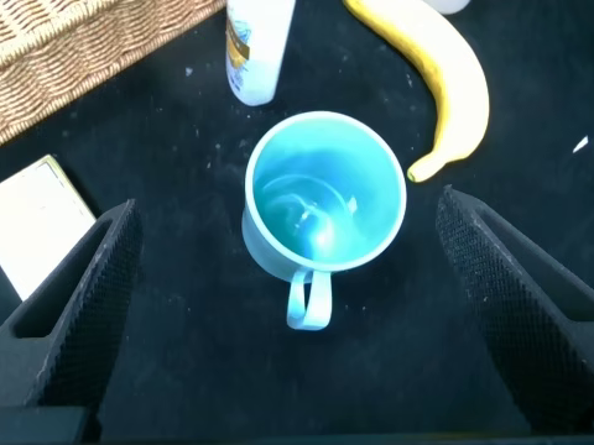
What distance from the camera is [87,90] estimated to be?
0.279 m

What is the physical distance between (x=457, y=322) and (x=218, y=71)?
24.9 cm

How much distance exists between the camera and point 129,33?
26.7 centimetres

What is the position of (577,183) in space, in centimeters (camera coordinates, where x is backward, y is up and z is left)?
(-33.1, 3.0, -21.6)

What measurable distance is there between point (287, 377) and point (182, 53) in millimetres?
248

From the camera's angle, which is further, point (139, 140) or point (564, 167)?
point (564, 167)

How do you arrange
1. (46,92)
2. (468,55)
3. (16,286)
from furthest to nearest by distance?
1. (468,55)
2. (46,92)
3. (16,286)

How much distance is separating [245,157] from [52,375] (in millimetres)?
237

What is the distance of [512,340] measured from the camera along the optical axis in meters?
0.092

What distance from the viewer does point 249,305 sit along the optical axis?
261 millimetres

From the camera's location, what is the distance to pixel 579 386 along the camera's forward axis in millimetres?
74

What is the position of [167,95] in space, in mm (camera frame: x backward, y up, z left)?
(-290, 95, 97)

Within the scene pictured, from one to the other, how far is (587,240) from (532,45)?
171 mm

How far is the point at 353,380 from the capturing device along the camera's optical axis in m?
0.257

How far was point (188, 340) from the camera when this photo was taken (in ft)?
0.815

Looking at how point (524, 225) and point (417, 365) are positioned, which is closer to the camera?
point (417, 365)

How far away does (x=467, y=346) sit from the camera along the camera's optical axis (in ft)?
0.902

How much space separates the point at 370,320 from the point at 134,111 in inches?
8.76

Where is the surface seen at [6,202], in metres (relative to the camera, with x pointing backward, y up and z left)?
(-0.234, 0.013, 0.183)

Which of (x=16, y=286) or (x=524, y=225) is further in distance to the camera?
(x=524, y=225)

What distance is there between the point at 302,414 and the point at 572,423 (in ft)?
0.637

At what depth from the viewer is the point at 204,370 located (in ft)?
0.803

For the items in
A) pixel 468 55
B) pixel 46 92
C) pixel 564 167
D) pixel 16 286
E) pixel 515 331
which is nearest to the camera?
pixel 515 331
